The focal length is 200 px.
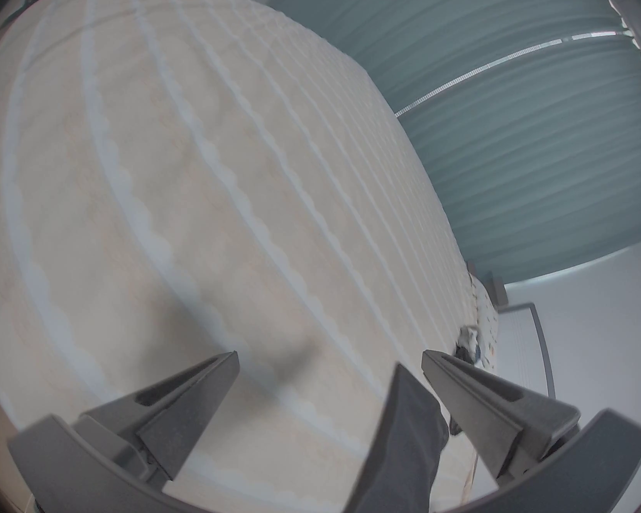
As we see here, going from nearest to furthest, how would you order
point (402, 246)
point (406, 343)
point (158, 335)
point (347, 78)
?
1. point (158, 335)
2. point (406, 343)
3. point (402, 246)
4. point (347, 78)

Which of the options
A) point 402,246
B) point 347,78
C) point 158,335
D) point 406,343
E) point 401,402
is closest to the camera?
point 158,335

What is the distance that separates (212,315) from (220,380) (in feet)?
0.189

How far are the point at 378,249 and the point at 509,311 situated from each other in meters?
1.668

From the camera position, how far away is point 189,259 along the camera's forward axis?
0.399ft

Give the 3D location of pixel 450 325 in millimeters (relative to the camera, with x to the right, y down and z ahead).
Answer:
(399, 215, 529)

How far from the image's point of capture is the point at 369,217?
12.49 inches

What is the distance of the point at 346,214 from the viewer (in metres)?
0.270

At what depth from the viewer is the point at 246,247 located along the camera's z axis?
155 millimetres

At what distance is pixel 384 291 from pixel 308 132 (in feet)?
0.851

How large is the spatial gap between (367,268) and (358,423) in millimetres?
194

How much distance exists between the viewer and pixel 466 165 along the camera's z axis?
1.140 metres

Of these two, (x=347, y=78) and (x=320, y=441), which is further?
(x=347, y=78)

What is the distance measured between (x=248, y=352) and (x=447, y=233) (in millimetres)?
1077

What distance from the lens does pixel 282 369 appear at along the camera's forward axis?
5.75 inches

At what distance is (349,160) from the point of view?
324 millimetres

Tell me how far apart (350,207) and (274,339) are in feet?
0.670

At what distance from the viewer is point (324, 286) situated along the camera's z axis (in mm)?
205

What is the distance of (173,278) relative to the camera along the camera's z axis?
0.364ft

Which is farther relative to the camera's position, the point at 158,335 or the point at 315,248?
the point at 315,248

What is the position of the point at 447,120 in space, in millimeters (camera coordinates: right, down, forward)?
(856, -928, 1045)

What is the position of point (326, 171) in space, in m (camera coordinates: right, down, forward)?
(0.007, -0.118, 0.265)

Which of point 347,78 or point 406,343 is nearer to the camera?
point 406,343
